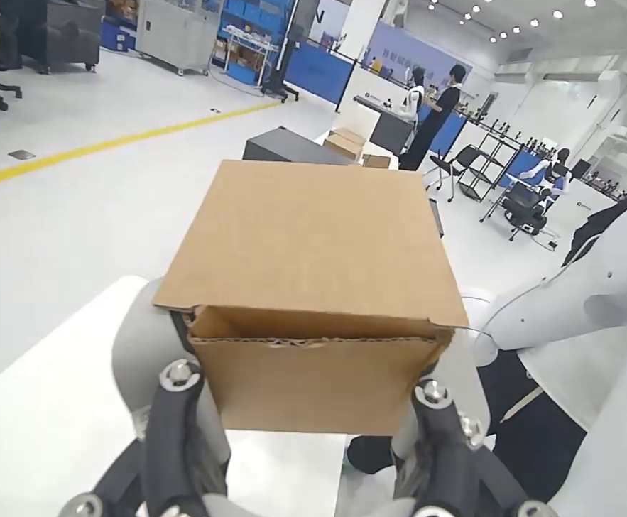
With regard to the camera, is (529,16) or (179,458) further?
(529,16)

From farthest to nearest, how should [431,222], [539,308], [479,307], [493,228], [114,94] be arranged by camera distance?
1. [493,228]
2. [114,94]
3. [479,307]
4. [539,308]
5. [431,222]

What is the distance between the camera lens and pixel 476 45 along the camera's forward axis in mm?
7827

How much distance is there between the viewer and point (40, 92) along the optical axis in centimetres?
308.5

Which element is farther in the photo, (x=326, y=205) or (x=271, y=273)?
(x=326, y=205)

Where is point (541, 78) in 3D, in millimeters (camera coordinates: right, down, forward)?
(4729, -3744, 7346)

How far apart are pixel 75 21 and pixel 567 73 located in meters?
8.411

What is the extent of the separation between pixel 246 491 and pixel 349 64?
7596mm

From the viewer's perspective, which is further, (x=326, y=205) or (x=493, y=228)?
(x=493, y=228)

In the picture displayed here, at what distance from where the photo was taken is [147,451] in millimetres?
69

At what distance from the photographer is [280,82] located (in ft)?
22.442

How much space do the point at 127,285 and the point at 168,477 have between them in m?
0.800

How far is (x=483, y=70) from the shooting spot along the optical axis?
799.0cm

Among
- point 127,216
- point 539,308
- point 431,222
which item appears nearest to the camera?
point 431,222

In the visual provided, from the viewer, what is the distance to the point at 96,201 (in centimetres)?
209.8

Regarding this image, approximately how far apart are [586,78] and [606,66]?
1.249ft

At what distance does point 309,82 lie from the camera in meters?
7.005

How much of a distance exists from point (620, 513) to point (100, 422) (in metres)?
0.638

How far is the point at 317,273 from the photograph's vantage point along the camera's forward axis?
0.326 feet

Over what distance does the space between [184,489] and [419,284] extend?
0.256ft

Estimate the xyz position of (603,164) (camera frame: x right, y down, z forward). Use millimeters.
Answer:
(5433, -1788, 6421)

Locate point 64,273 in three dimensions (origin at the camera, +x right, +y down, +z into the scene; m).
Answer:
(-1.180, 0.062, 1.561)

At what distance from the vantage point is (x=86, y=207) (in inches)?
79.19
